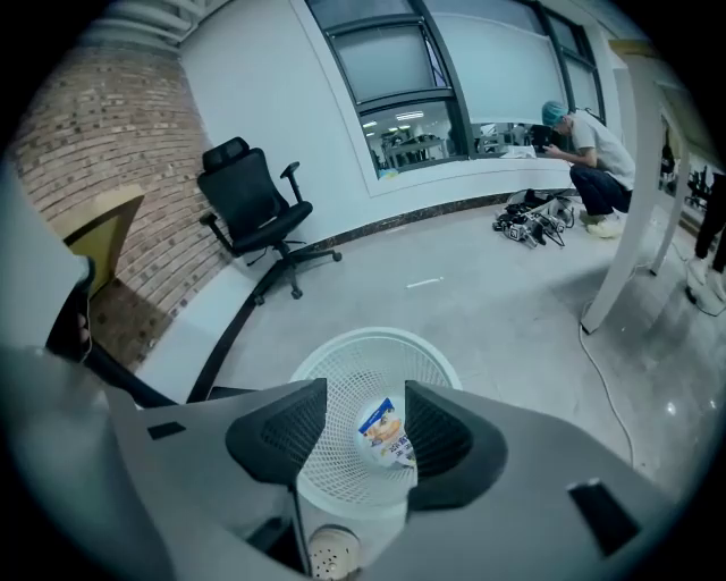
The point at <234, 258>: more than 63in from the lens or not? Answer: No.
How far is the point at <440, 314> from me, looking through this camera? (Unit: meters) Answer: 0.599m.
